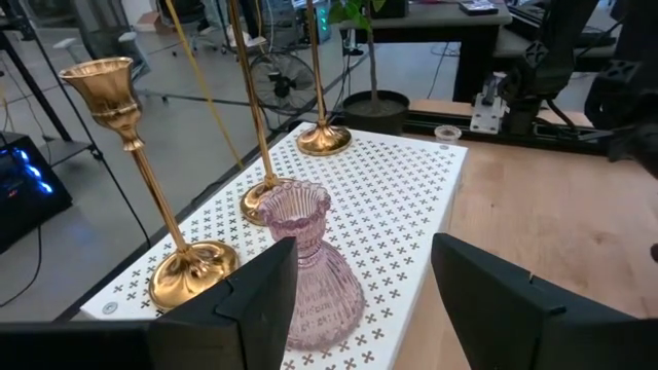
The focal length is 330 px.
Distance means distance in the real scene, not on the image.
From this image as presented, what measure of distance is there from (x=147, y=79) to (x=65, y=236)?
8.977 ft

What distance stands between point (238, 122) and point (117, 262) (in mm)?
1553

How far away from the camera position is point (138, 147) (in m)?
0.182

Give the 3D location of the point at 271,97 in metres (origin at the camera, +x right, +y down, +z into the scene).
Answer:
(-0.466, -0.711, 2.588)

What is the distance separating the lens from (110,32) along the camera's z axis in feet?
10.721

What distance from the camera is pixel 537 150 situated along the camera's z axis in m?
0.598

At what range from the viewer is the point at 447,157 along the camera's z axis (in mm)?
356

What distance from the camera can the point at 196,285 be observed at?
0.232 meters

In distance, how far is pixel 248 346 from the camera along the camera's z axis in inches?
2.50

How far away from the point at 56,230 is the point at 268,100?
1608 mm

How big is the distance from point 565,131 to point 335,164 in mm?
488

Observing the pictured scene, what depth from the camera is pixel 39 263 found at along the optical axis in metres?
1.685

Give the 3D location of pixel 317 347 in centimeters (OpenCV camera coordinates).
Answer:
(-0.9, 9.7, 20.1)

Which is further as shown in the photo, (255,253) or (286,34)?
(286,34)

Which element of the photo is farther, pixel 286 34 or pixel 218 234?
pixel 286 34

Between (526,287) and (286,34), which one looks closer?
(526,287)

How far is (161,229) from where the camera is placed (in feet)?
5.996

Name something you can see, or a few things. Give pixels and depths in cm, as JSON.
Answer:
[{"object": "pink holder", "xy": [306, 269], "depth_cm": 19.1}]
